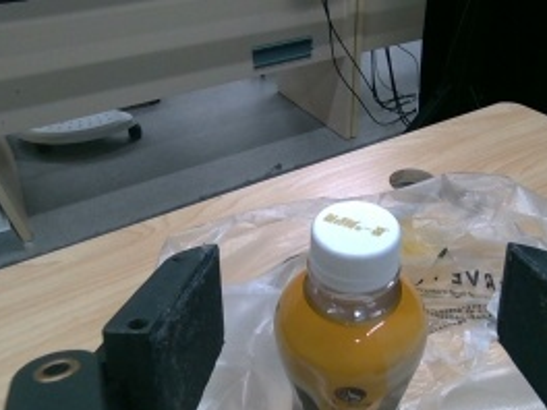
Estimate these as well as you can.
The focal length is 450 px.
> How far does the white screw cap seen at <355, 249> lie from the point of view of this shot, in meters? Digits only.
0.140
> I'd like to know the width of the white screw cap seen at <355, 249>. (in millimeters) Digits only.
28
